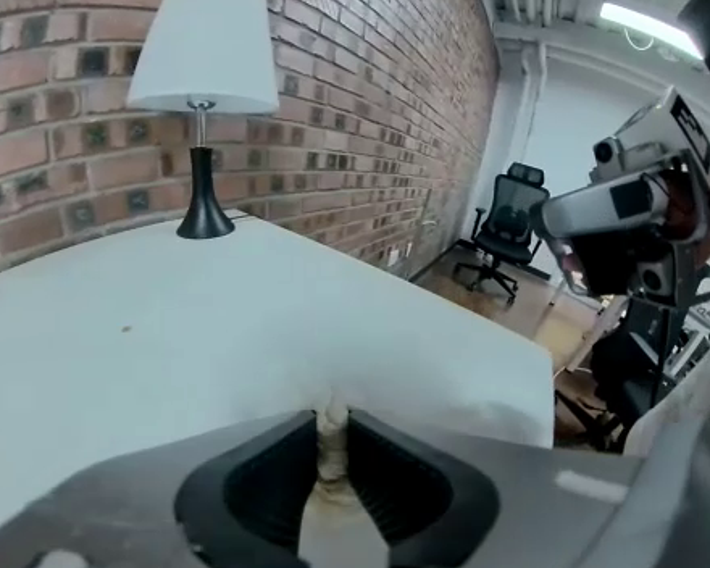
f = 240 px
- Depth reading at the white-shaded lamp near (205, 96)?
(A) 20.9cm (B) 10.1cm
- A
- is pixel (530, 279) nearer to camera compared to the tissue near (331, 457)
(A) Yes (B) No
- B
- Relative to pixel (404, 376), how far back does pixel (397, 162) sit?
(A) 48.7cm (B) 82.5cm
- B
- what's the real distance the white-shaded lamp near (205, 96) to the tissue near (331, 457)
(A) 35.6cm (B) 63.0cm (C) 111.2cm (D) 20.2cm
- A
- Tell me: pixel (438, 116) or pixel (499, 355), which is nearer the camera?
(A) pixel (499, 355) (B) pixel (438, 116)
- A
